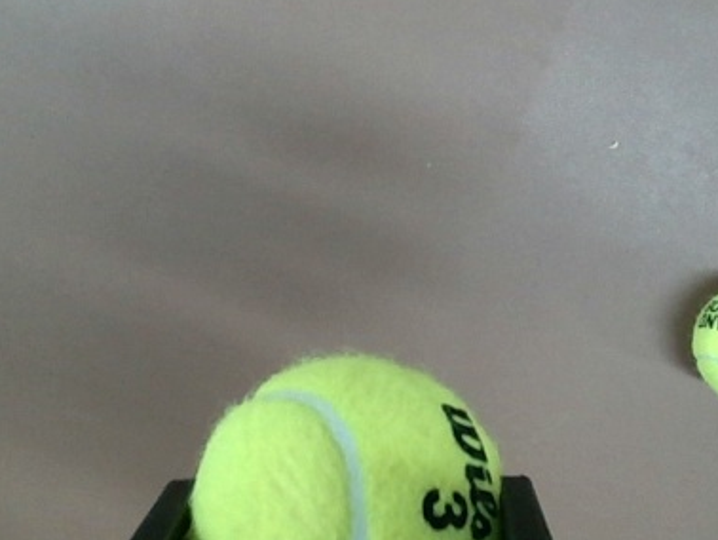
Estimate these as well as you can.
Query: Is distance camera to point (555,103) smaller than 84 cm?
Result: Yes.
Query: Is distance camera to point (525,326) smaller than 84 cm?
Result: Yes.
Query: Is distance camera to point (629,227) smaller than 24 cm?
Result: No.
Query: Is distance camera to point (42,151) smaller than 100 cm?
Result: Yes.
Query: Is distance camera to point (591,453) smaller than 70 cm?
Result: Yes.
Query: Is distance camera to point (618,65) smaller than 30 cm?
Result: No.
